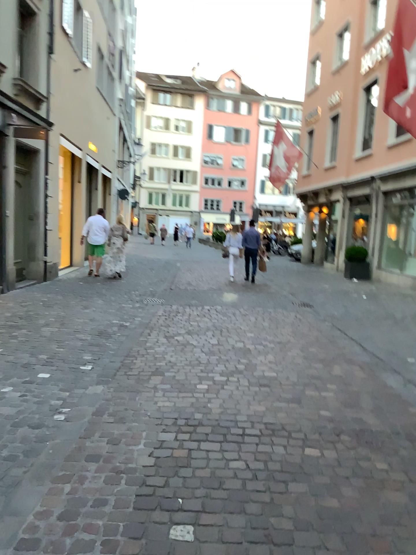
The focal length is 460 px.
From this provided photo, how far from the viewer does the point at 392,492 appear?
97.0 inches

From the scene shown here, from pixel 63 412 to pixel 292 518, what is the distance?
1.87m

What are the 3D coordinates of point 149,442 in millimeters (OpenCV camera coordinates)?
(-363, 1073, 2883)

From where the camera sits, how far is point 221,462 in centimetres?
267

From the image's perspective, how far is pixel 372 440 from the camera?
310 cm

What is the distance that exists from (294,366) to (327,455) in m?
1.93

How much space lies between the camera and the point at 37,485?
2.41 m

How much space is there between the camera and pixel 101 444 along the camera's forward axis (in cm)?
285

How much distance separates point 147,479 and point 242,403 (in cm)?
130

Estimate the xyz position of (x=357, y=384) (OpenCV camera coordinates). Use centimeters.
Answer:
(141, 105, 430)

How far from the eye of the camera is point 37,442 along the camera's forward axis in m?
2.88

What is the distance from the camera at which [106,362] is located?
14.9ft

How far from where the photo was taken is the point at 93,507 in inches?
86.3

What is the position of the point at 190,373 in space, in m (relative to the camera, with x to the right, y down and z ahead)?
(-0.16, 0.96, 4.34)

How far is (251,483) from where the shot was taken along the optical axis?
8.03 ft
